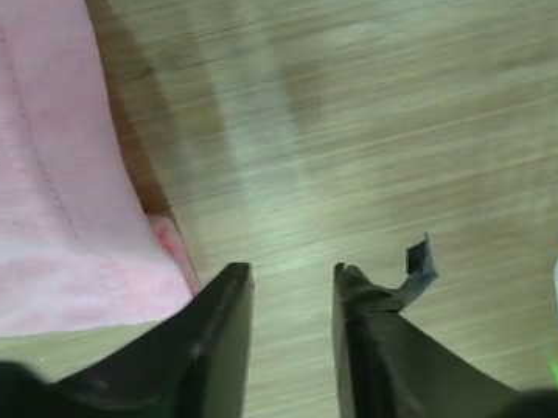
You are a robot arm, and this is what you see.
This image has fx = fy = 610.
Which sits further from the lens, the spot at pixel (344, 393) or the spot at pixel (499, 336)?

the spot at pixel (499, 336)

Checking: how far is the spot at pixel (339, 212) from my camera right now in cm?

17.7 cm

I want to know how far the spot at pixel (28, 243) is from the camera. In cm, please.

16.6 cm

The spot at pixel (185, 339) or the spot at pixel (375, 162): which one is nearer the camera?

the spot at pixel (185, 339)

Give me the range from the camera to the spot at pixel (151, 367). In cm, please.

8.4 cm

